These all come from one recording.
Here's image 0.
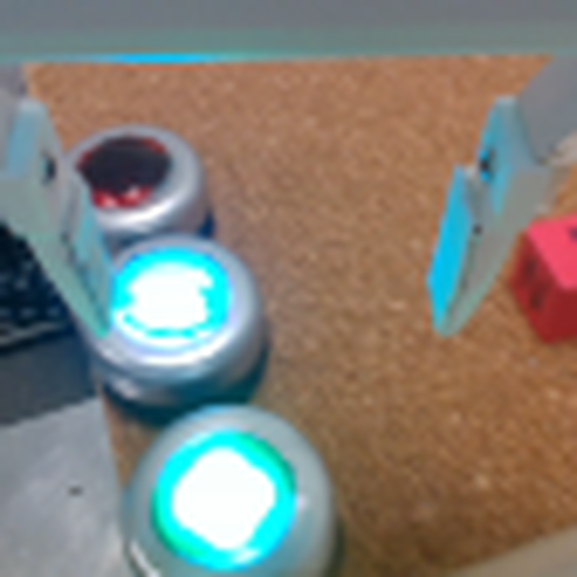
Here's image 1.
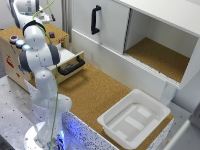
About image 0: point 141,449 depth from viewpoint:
11.0 in
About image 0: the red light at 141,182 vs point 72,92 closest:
The red light at 141,182
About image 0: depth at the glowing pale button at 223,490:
9.0 in
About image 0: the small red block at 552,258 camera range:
11.2 in
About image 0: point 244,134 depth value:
15.2 in
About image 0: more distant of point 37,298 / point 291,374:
Point 37,298
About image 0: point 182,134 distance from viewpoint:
15.3 in
